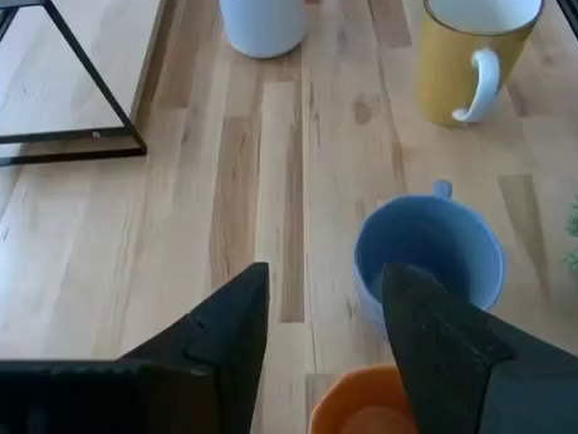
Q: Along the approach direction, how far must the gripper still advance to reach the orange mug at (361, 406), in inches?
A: 4.8in
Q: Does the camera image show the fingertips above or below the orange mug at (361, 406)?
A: Above
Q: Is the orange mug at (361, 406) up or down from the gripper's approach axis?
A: Down
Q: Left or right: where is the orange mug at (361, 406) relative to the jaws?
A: Right
